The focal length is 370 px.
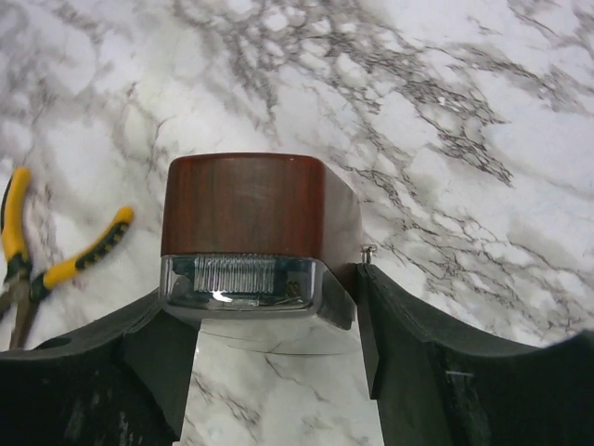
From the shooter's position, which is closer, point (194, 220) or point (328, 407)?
point (194, 220)

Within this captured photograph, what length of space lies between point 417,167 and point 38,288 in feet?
1.023

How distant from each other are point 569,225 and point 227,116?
11.42 inches

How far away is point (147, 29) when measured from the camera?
352mm

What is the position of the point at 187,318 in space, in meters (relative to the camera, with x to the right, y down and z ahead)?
(-0.029, 0.024, 0.093)

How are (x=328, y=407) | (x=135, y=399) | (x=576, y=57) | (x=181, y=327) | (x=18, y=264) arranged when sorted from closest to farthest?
(x=135, y=399) < (x=181, y=327) < (x=328, y=407) < (x=18, y=264) < (x=576, y=57)

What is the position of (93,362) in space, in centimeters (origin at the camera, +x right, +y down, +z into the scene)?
(-3.7, 2.5, 6.5)

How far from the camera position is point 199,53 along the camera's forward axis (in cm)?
34.0

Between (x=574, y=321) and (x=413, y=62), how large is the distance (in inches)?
9.58

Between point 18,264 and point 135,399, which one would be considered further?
point 18,264

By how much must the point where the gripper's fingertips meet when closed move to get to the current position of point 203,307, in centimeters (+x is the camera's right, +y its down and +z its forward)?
(-1.7, 0.0, -6.4)

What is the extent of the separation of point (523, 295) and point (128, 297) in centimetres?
29.8

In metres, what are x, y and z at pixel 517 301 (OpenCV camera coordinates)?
(0.159, 0.055, 0.263)

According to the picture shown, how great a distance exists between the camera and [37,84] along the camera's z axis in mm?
342

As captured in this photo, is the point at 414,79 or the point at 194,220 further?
the point at 414,79

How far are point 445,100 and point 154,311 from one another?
11.82 inches

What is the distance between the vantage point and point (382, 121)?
30.9 cm

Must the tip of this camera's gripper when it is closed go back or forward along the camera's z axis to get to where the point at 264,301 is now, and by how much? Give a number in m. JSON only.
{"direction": "back", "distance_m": 0.066}

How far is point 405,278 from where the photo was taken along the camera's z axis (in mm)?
273

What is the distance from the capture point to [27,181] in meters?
0.304

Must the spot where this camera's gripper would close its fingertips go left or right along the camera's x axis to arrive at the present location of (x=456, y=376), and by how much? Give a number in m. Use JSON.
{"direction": "right", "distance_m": 0.031}

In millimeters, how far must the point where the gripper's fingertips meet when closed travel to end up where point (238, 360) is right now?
145

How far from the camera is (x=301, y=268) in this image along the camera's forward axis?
0.275 ft

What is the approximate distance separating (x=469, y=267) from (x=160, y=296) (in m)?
0.244

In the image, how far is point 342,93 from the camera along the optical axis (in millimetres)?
319

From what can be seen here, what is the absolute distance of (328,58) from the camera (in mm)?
330

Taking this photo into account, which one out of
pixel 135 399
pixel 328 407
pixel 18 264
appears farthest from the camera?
pixel 18 264
